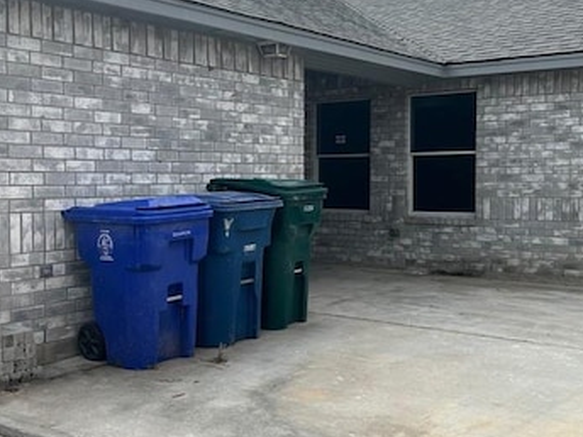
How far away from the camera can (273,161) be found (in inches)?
337

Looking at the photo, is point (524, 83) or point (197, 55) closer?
point (197, 55)

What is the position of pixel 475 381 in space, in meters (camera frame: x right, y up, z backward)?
(1.32, -1.18, -5.51)

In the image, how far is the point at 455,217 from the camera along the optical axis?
439 inches

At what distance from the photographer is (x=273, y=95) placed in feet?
27.8

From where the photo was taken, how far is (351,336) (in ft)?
22.7

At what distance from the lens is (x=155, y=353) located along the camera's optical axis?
5.72 m

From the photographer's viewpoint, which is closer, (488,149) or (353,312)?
(353,312)

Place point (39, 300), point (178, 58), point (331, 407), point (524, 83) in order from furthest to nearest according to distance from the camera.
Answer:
1. point (524, 83)
2. point (178, 58)
3. point (39, 300)
4. point (331, 407)

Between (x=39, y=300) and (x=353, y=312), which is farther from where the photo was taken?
(x=353, y=312)

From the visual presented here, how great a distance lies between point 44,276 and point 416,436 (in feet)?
10.3

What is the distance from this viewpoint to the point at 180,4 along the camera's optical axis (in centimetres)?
651

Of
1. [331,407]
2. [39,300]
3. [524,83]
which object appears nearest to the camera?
[331,407]

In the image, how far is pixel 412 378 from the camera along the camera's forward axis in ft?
18.3

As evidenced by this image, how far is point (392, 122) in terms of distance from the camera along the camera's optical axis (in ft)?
38.2

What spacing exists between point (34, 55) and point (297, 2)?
5.29m

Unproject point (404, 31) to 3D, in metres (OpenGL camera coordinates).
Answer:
(1.80, 3.01, -12.09)

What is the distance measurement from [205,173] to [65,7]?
2.22 m

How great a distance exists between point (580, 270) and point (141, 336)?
671cm

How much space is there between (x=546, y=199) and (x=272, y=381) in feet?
20.7

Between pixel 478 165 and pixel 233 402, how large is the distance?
698 cm

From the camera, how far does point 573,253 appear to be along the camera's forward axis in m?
10.2

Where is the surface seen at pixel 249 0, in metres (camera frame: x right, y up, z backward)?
(-0.48, 2.50, -8.50)
